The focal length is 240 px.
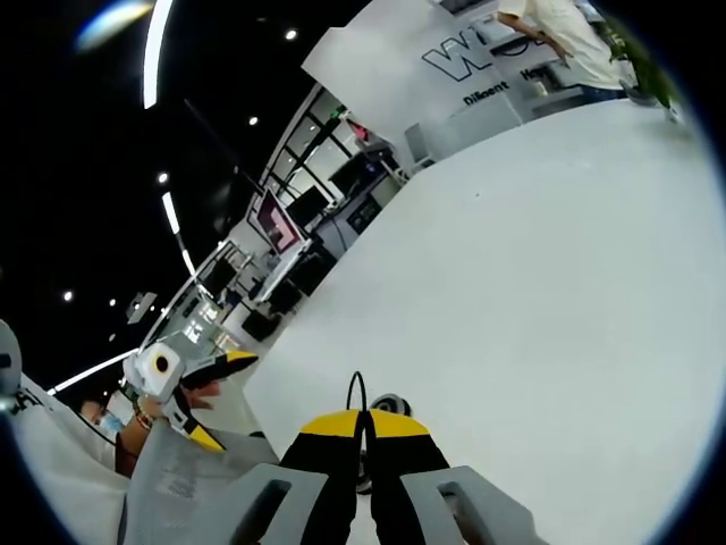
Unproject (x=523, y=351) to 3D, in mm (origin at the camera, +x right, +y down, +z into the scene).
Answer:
(134, 51, 166)

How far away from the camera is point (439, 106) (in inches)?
62.19

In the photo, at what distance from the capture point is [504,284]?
0.236m

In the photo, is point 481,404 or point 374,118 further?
point 374,118

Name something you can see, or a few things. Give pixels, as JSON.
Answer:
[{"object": "ring", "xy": [357, 392]}]

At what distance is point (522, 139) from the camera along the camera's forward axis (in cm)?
50.6

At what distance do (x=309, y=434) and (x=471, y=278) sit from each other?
0.883 feet

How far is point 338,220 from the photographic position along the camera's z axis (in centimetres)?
219.3

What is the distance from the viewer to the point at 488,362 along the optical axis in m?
0.186

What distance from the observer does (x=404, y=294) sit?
14.43 inches

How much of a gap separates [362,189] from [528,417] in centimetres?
248.1

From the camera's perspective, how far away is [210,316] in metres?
4.512

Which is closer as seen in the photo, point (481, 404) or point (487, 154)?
point (481, 404)

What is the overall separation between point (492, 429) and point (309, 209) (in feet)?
9.670

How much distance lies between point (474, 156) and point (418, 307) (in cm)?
68.1

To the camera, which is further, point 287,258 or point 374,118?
point 374,118

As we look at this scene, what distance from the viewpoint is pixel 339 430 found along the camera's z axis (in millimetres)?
78

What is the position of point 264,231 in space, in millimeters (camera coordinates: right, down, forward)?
(-451, -272, 989)
